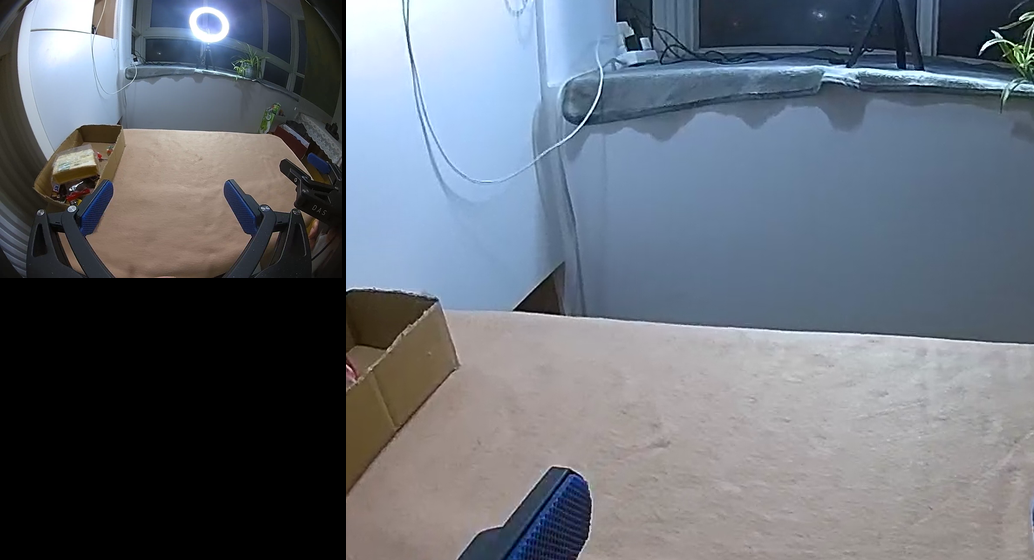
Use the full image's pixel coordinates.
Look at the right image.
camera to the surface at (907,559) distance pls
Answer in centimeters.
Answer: 23.6 centimeters.
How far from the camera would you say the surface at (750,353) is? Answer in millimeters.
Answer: Roughly 428 millimeters from the viewpoint.
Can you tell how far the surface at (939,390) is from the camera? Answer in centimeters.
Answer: Around 35.8 centimeters.
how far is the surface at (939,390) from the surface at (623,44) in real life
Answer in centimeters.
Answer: ~102.3 centimeters
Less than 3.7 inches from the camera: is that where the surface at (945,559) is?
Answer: no
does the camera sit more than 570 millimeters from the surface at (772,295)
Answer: yes
